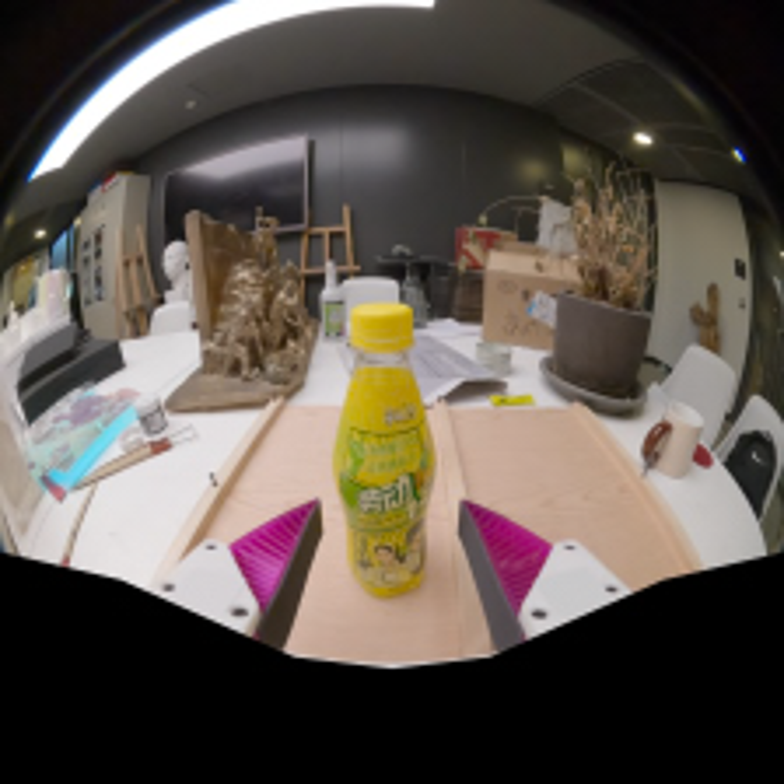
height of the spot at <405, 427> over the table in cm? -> 16.8 centimeters
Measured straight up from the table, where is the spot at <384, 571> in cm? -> 5.0 centimeters
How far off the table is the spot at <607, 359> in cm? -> 10.2 centimeters
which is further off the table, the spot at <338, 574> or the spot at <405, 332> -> the spot at <405, 332>
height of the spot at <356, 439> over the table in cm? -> 16.2 centimeters
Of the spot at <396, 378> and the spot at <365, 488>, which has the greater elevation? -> the spot at <396, 378>
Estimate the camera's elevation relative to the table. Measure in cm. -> 25.2 centimeters
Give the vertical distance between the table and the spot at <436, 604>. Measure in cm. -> 0.0 centimeters
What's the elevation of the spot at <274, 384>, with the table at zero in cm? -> 3.4 centimeters
